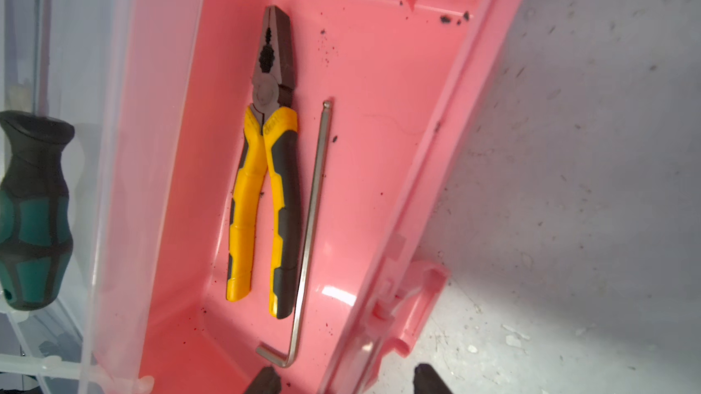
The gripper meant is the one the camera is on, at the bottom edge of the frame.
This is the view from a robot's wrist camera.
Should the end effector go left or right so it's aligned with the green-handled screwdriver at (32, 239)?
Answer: left
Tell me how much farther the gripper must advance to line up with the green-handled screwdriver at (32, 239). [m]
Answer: 0.072 m
